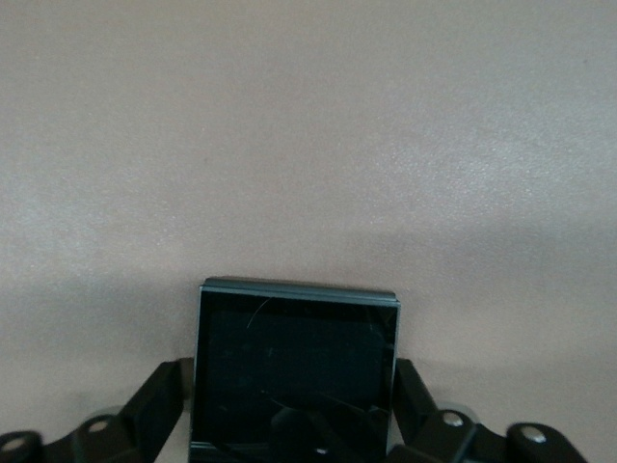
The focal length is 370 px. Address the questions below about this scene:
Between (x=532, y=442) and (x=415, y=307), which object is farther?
(x=415, y=307)

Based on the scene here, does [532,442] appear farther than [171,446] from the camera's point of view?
No

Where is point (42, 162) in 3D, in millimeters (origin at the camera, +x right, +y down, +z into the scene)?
(-109, -29, 151)

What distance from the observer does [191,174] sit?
0.487 feet

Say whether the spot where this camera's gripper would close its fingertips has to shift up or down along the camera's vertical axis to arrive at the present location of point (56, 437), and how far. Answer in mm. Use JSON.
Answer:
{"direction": "down", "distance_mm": 22}

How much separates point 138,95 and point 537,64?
0.159m

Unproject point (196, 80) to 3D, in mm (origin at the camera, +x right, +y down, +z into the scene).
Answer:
(-46, -61, 149)

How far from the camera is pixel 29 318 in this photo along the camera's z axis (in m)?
0.149

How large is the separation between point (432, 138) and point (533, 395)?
0.351 ft

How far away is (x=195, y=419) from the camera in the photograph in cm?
13.3

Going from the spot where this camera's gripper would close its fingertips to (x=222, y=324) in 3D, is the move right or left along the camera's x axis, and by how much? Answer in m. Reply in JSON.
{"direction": "left", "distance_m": 0.021}

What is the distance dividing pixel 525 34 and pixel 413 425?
0.152 m

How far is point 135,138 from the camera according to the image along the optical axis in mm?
150

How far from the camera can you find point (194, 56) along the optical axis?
0.150 meters

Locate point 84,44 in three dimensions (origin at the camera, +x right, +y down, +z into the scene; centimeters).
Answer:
(-9.3, -7.7, 15.1)

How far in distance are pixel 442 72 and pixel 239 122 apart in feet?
0.272

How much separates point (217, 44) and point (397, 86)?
0.074 metres

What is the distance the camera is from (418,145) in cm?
14.6

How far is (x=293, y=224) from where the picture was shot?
0.482ft

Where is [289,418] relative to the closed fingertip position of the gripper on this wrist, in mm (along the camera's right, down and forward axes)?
(3, 6, -33)

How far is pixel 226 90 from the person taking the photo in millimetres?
149

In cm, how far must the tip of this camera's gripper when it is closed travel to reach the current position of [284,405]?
3.2

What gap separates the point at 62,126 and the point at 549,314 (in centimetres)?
20.8

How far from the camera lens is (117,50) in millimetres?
151
